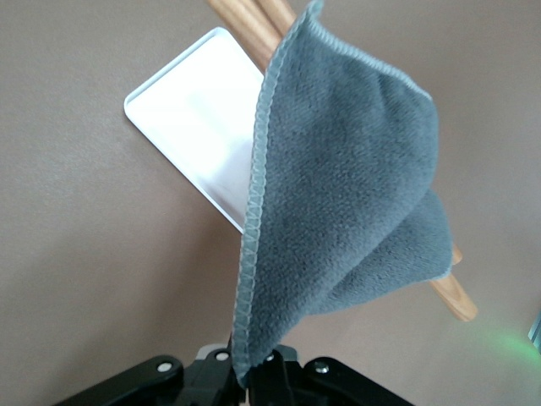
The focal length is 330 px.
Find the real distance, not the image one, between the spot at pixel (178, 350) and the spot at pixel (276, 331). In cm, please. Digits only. 16.0
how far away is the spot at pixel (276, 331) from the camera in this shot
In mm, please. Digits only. 117
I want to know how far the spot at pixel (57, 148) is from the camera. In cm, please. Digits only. 21.2
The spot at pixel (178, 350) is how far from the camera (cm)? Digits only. 24.4
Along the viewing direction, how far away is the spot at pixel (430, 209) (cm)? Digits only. 18.4
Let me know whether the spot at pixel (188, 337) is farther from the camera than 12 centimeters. Yes.
